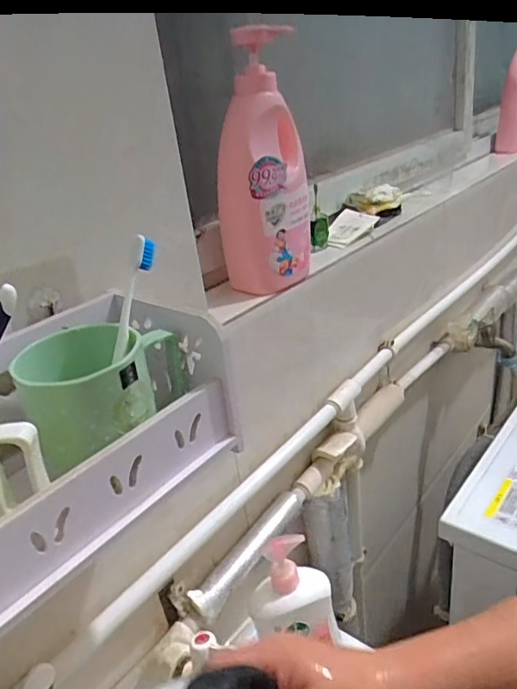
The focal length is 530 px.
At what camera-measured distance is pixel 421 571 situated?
1.22 meters

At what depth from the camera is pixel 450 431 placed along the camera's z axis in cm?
138.5

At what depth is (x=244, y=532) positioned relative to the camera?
0.67m

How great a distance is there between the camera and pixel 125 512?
348 millimetres

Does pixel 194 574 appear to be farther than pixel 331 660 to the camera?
Yes

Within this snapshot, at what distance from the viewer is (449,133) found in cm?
116.5

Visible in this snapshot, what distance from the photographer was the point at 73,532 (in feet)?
1.05

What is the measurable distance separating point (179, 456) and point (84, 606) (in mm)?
226

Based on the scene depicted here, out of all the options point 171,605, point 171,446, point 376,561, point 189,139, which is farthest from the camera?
point 376,561

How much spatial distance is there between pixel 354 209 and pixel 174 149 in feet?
1.53

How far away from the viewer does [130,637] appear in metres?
0.56

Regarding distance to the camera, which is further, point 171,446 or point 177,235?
point 177,235

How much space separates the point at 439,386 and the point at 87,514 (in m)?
0.91

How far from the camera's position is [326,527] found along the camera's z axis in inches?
29.04

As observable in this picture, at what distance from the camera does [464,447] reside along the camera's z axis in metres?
1.43

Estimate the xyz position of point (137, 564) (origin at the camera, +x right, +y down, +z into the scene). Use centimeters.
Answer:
(-12.2, 22.2, 53.8)

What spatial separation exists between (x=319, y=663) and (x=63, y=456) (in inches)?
8.09

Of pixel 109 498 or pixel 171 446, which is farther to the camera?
pixel 171 446

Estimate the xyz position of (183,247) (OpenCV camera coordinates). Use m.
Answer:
(-0.073, -0.094, 0.515)

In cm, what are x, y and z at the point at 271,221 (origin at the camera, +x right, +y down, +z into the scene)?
(1.5, -14.2, 61.6)

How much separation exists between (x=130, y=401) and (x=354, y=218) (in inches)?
24.74

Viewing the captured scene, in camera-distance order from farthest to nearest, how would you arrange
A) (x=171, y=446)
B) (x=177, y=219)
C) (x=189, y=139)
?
1. (x=189, y=139)
2. (x=177, y=219)
3. (x=171, y=446)
